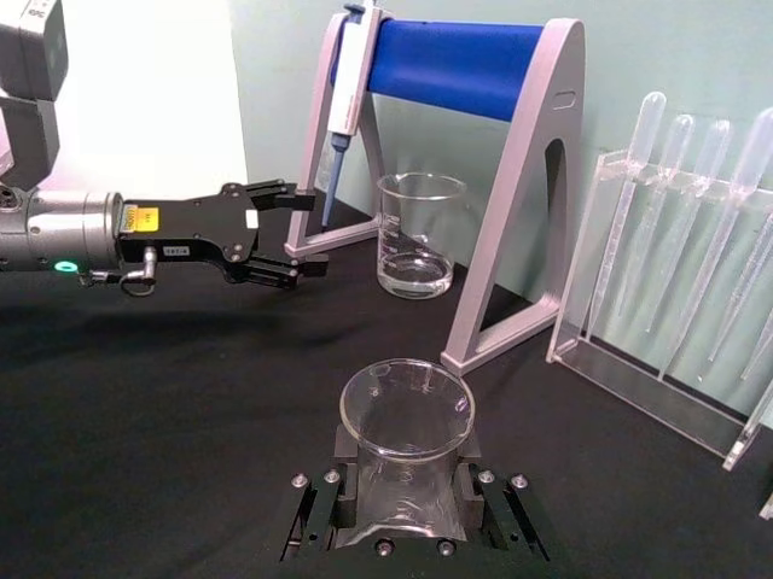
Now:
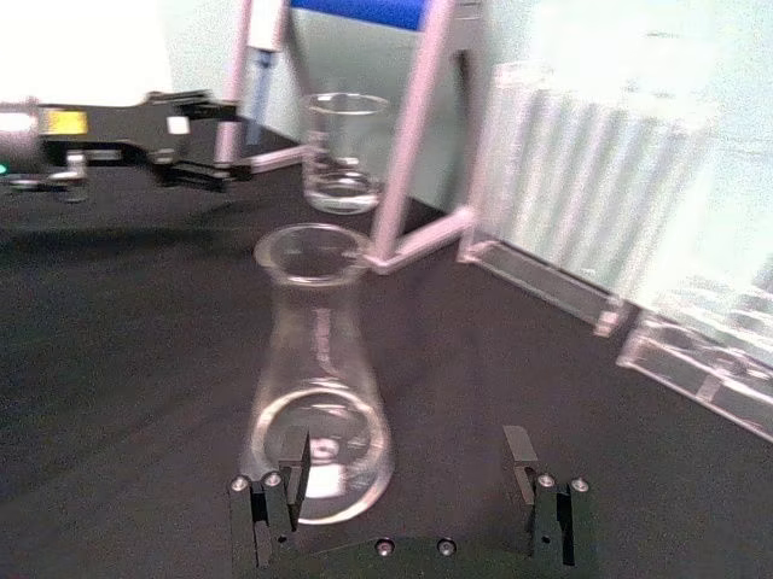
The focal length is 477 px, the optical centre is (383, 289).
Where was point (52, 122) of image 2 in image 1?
[128, 220]
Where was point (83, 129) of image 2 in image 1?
[158, 226]
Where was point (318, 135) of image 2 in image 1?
[391, 219]
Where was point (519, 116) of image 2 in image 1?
[618, 209]
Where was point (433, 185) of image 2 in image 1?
[511, 268]
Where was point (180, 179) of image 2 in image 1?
[252, 275]
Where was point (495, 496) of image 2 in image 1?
out of view
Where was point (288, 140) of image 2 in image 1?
[360, 213]
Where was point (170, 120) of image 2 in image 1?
[245, 213]
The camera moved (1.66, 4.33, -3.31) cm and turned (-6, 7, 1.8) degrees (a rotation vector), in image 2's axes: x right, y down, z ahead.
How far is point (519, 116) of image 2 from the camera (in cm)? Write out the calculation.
Same point in image 1: (618, 209)
Lens distortion: small
Without the rotation = (618, 209) rotated by (6, -7, -1.8) degrees = (551, 156)
Disparity in y = 156 - 116 = 40 px
Pixels from centre = 156 - 289 = -133 px
Depth = (focal length * move down - pixels from centre * move ahead) / disparity = (477 * 4.33 - (-133) * (-3.31)) / 40 = (2065.41 - 440.23) / 40 = 1625.18 / 40 = 40.6 cm
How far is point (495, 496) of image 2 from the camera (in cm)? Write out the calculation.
Same point in image 1: out of view, so can't triangulate
Estimated depth ~ 27.3 cm
